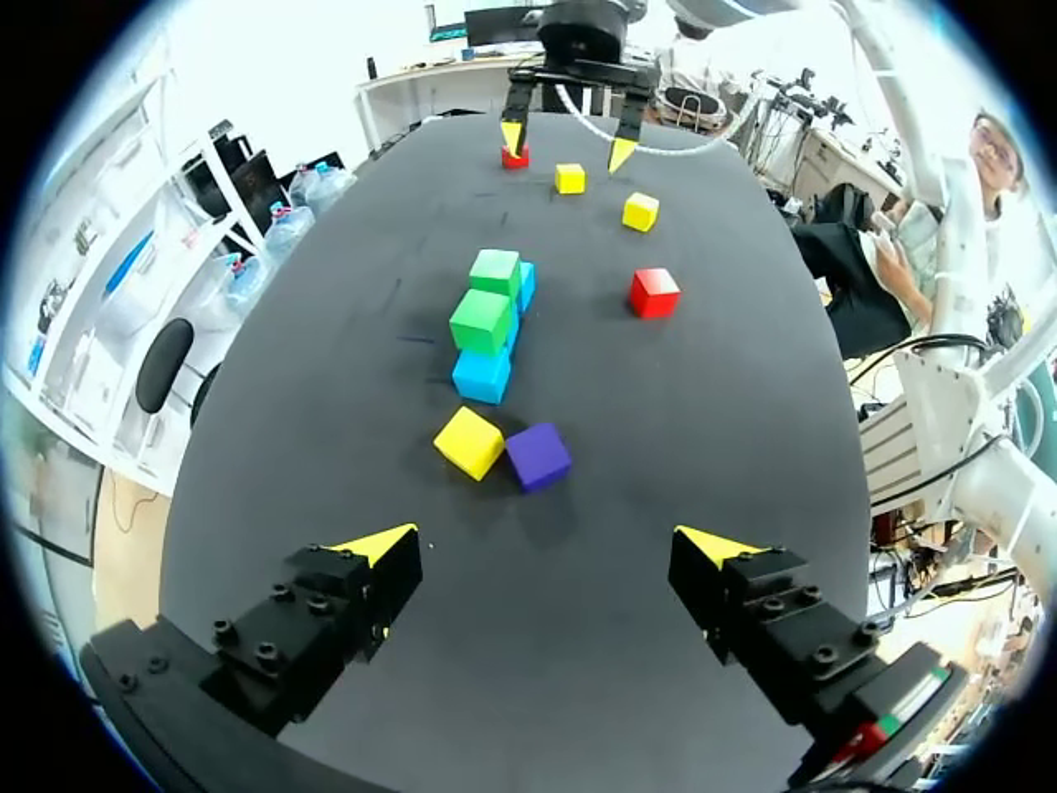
Operator: What's the minimum gripper opening that fits around the purple cube at pixel column 537, row 453? Use a full sentence.
Robot: The estimated width of the purple cube at pixel column 537, row 453 is 3.1 cm.
Operator: Depth-wise, the red cube at pixel column 654, row 289 or the yellow cube at pixel column 471, row 441: which comes first? Use a full sentence.
Robot: Of the red cube at pixel column 654, row 289 and the yellow cube at pixel column 471, row 441, nearest the camera position is the yellow cube.
